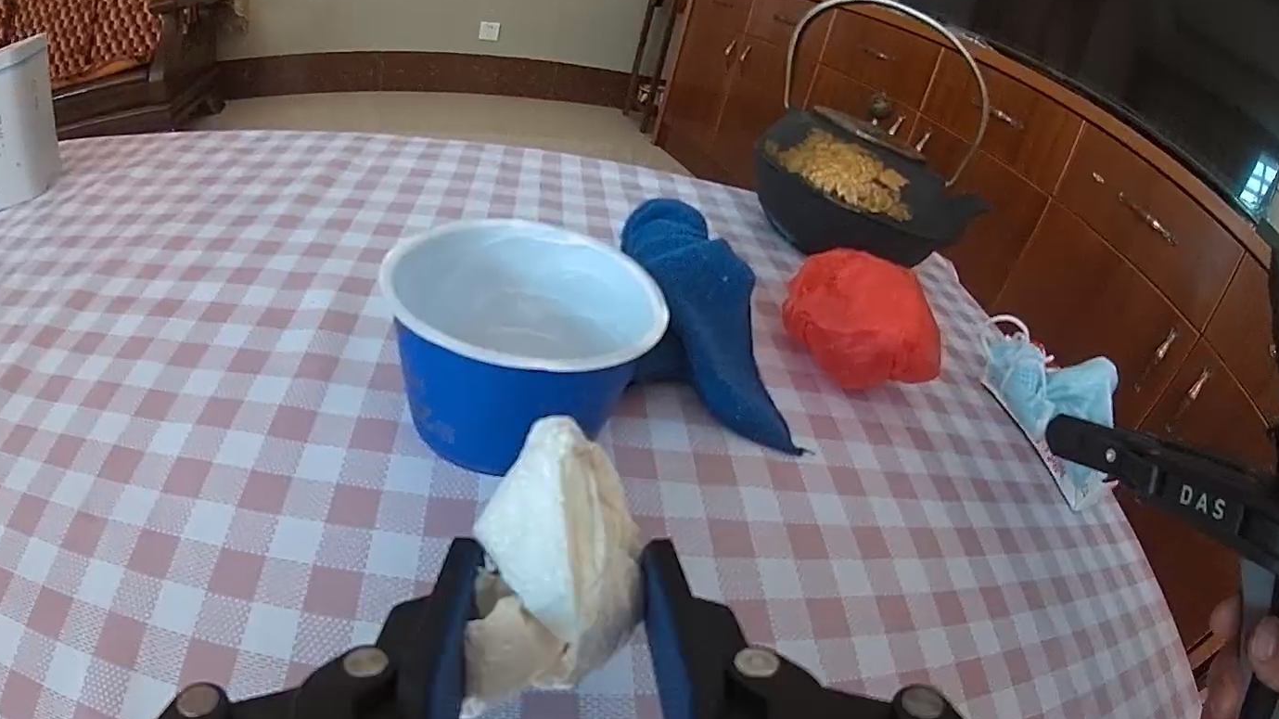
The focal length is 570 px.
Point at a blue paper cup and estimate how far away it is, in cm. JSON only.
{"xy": [519, 321], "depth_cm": 20.1}
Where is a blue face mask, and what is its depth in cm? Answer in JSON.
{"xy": [1035, 392], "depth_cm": 23.8}
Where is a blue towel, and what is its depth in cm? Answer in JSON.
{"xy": [705, 283], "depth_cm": 20.5}
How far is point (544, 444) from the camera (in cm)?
11.4
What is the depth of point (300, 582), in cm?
13.6
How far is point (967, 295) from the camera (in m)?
0.383
